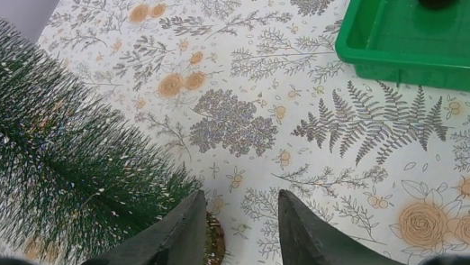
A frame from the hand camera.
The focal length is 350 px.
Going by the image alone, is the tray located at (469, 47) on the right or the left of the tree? right
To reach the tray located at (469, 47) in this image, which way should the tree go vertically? up
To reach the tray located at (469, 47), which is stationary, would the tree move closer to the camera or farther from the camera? farther
